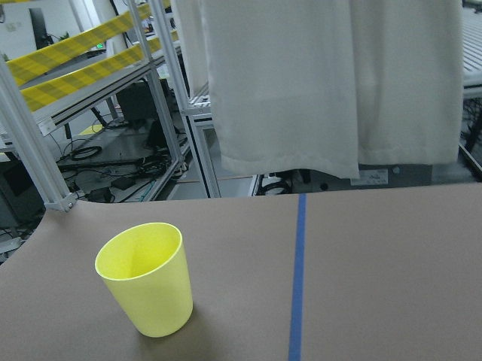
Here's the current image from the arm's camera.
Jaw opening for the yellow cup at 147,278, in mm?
around 69 mm
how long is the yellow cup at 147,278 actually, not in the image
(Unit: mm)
around 108 mm
